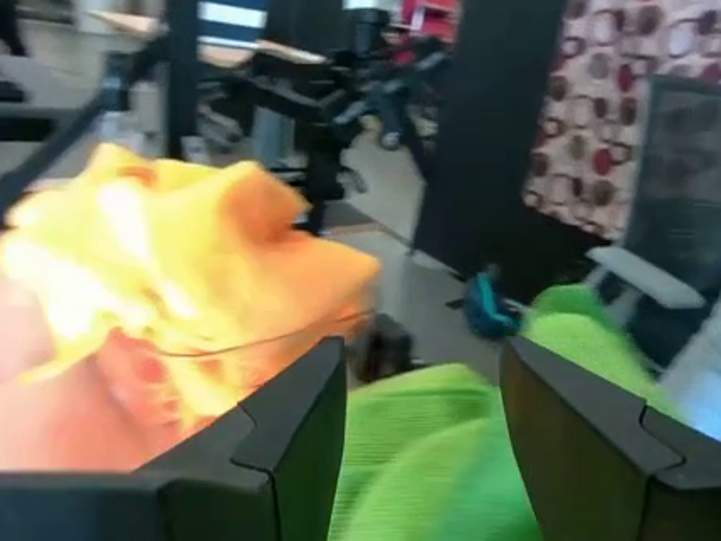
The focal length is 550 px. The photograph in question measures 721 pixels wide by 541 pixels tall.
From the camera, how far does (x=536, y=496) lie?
0.09m

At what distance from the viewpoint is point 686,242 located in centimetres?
147.5

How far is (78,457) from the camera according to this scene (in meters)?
0.36

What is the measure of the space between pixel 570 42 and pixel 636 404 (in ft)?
8.19

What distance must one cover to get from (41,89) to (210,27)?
4.942 ft

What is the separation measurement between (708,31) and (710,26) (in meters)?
0.02

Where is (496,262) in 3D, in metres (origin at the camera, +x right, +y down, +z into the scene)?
(0.656, -0.037, 2.605)

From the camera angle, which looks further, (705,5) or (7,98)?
(705,5)

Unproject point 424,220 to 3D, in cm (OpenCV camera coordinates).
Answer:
(34.9, -27.0, 296.2)

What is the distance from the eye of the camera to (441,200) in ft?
9.32

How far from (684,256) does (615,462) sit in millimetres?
1670

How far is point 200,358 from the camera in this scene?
333mm

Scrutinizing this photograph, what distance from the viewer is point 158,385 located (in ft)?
1.21

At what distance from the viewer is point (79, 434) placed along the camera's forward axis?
0.38 m

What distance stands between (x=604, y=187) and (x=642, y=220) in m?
0.75

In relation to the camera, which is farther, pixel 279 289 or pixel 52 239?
pixel 52 239

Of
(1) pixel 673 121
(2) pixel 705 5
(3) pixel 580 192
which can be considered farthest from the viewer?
(3) pixel 580 192

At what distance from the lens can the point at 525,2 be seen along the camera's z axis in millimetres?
2347

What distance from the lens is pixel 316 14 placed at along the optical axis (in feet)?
12.92

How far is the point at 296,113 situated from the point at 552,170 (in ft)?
5.64

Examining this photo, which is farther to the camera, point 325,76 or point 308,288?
point 325,76

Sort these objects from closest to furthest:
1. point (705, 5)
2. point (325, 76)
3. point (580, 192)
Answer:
point (325, 76)
point (705, 5)
point (580, 192)

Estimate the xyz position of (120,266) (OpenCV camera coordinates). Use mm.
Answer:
(-152, -3, 349)
